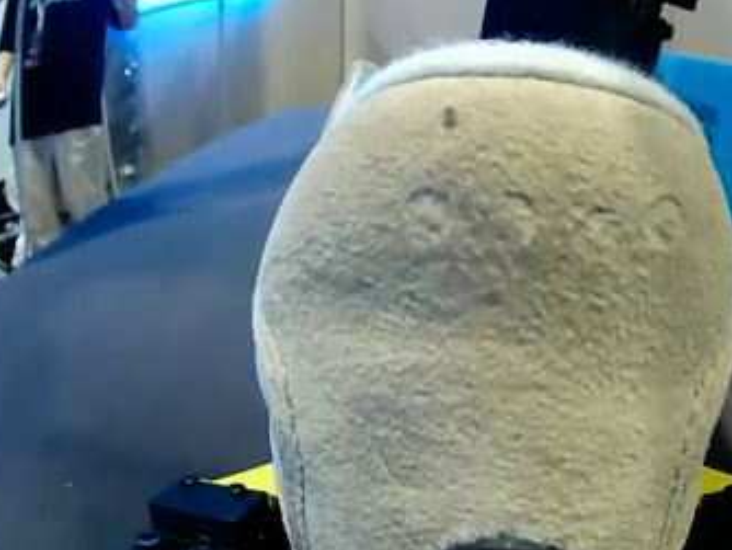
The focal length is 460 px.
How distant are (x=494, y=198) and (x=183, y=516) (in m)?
0.08

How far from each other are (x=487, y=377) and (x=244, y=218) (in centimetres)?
34.3

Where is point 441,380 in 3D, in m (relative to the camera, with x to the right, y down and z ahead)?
(0.009, 0.012, 0.052)

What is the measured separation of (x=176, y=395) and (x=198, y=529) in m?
0.13

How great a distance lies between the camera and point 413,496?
2.09 inches

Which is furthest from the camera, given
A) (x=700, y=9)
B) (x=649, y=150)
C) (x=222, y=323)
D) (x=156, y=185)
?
(x=700, y=9)

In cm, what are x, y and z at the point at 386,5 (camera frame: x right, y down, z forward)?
(2.3, -110.2, 167.6)

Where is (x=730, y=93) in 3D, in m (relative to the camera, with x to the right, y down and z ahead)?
(0.315, -0.174, 0.295)

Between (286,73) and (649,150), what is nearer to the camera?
(649,150)

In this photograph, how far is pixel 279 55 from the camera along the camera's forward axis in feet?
6.42

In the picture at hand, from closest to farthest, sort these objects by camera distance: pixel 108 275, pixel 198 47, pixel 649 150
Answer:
1. pixel 649 150
2. pixel 108 275
3. pixel 198 47

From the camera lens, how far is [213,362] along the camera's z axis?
0.21 m

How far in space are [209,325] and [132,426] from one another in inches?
2.90

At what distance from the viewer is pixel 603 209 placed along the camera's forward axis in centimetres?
4.8

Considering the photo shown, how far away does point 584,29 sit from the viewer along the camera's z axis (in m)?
0.11

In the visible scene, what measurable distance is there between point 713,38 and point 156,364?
1.99 metres

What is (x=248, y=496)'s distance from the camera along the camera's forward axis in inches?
3.30

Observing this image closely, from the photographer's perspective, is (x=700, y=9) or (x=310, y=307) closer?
(x=310, y=307)

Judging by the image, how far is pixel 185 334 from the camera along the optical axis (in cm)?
23.1

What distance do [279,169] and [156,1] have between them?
6.207 feet

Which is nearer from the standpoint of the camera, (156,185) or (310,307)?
(310,307)

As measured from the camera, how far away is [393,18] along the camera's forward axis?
5.529 feet

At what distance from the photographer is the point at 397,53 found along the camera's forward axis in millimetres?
1736
